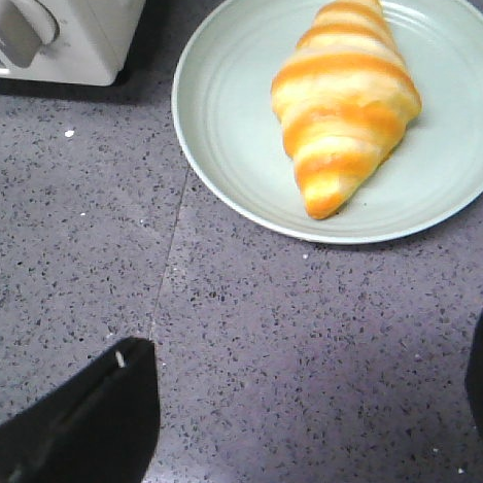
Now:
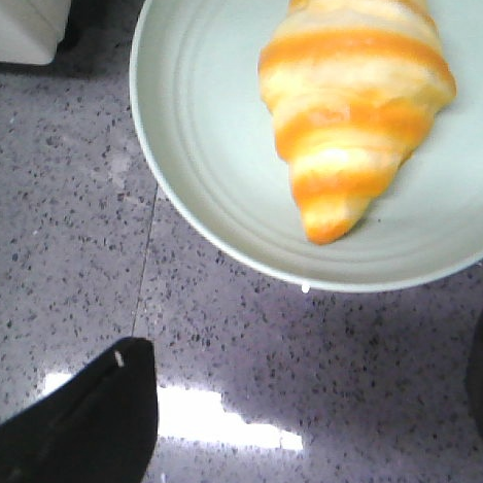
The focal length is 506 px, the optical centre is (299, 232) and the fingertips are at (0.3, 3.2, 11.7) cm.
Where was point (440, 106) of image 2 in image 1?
[409, 115]
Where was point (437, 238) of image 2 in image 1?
[411, 213]
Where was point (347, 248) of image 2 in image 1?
[339, 223]
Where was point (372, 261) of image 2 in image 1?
[359, 229]
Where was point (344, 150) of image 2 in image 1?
[337, 138]
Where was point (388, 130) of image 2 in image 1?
[370, 125]
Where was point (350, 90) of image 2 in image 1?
[341, 94]
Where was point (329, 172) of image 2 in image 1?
[325, 154]
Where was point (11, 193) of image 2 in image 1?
[66, 185]
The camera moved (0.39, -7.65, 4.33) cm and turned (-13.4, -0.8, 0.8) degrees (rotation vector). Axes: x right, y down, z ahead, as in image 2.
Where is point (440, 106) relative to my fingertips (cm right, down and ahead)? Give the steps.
In image 1: (409, 115)
Lens distortion: small
Corrected for the turn = (409, 115) rotated by (13.4, 0.8, -0.8) degrees = (424, -22)
Parallax in y = -22 − 106 = -128 px
Pixels from centre = -22 − 232 = -254 px
Depth = (focal length × move down − pixels from centre × move ahead) / parallax = (506 × (-7.65) − (-254) × 4.33) / (-128) = (-3870.9 − (-1099.82)) / (-128) = -2771.08 / (-128) = 21.6 cm
Right of the camera = (x − centre x) × depth / focal length = (440 − 299) × 21.6 / 506 = 6.0 cm
Down from the camera = (y − centre y) × depth / focal length = (106 − 232) × 21.6 / 506 = -5.4 cm
From the fingertips = (right, down, depth) − fingertips = (6.0, -5.4, 21.6) − (0.3, 3.2, 11.7) = (5.7, -8.6, 9.9) cm
Would closing now pinch that exact spot? no
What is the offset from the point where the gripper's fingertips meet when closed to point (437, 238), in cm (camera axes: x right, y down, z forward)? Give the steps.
In image 1: (411, 213)
Lens distortion: small
Corrected for the turn = (411, 213) rotated by (13.4, 0.8, -0.8) degrees = (422, 89)
Parallax in y = 89 − 238 = -149 px
Pixels from centre = 89 − 232 = -143 px
Depth = (focal length × move down − pixels from centre × move ahead) / parallax = (506 × (-7.65) − (-143) × 4.33) / (-149) = (-3870.9 − (-619.19)) / (-149) = -3251.71 / (-149) = 21.8 cm
Right of the camera = (x − centre x) × depth / focal length = (437 − 299) × 21.8 / 506 = 5.9 cm
Down from the camera = (y − centre y) × depth / focal length = (238 − 232) × 21.8 / 506 = 0.3 cm
From the fingertips = (right, down, depth) − fingertips = (5.9, 0.3, 21.8) − (0.3, 3.2, 11.7) = (5.6, -2.9, 10.1) cm
Would closing now pinch that exact spot? no
